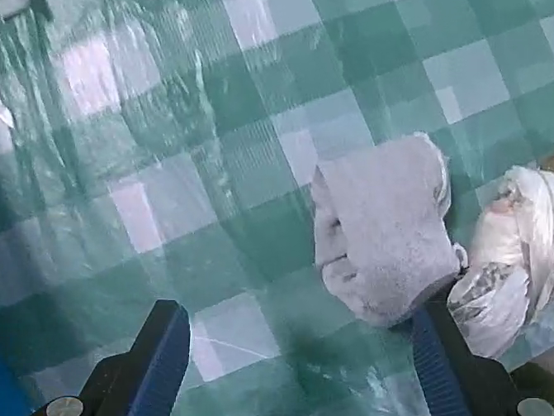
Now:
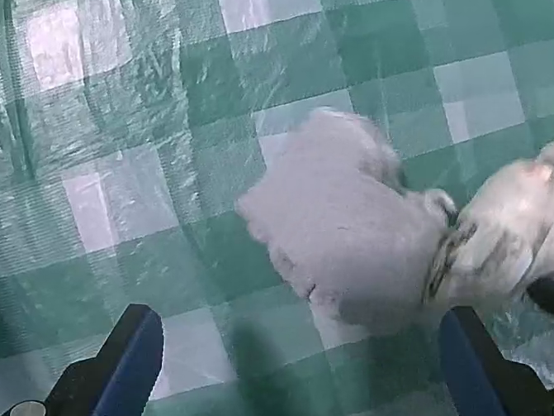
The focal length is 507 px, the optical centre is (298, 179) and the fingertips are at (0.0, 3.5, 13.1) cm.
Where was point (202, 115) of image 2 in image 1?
[228, 123]
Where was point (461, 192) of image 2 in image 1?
[460, 167]
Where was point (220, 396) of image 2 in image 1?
[267, 372]
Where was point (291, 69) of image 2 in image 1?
[300, 75]
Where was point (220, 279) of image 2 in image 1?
[259, 264]
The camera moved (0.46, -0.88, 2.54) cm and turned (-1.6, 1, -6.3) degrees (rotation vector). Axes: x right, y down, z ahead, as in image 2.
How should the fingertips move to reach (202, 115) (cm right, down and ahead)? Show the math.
Same point in image 1: (228, 123)
Lens distortion: small
Corrected for the turn = (228, 123) rotated by (1.6, -1, 6.3) degrees = (226, 101)
Parallax in x = 226 - 202 = 24 px
Pixels from centre = 226 - 298 = -72 px
Depth = (focal length × move right - pixels from centre × move ahead) / parallax = (507 × 0.46 - (-72) × 2.54) / 24 = (233.22 - (-182.88)) / 24 = 416.1 / 24 = 17.3 cm
Right of the camera = (x - centre x) × depth / focal length = (202 - 298) × 17.3 / 507 = -3.3 cm
Down from the camera = (y - centre y) × depth / focal length = (115 - 179) × 17.3 / 507 = -2.2 cm
Offset = (right, down, depth) - fingertips = (-3.3, -2.2, 17.3) - (0.0, 3.5, 13.1) = (-3.3, -5.7, 4.2) cm
Is that point where the fingertips would close? no
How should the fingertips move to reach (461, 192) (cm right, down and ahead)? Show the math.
Same point in image 1: (460, 167)
Lens distortion: small
Corrected for the turn = (460, 167) rotated by (1.6, -1, 6.3) degrees = (452, 170)
Parallax in y = 170 - 192 = -22 px
Pixels from centre = 170 - 179 = -9 px
Depth = (focal length × move down - pixels from centre × move ahead) / parallax = (507 × (-0.88) - (-9) × 2.54) / (-22) = (-446.16 - (-22.86)) / (-22) = -423.3 / (-22) = 19.2 cm
Right of the camera ≈ 6.4 cm
Down from the camera ≈ 0.5 cm
Offset = (right, down, depth) - fingertips = (6.4, 0.5, 19.2) - (0.0, 3.5, 13.1) = (6.4, -3.0, 6.1) cm
Is that point where the fingertips would close? no
